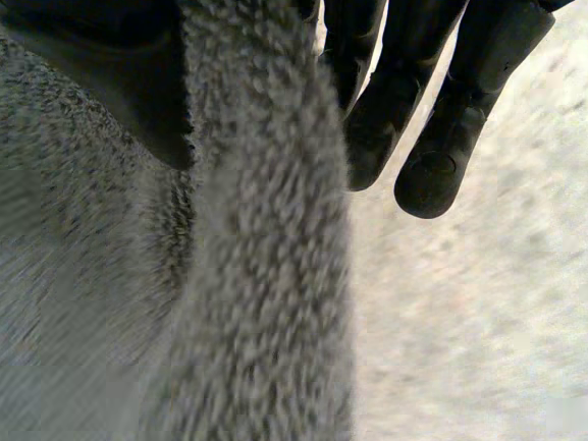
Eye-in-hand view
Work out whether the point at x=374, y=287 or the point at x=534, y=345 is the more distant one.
the point at x=374, y=287

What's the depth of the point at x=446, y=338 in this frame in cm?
52.4 cm

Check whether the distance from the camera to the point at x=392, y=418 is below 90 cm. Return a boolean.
true

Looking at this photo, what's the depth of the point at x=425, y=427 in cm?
52.5 cm

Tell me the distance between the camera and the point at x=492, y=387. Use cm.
49.3 cm

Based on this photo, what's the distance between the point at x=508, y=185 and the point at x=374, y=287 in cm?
22.2 cm

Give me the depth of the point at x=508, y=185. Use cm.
50.6 cm

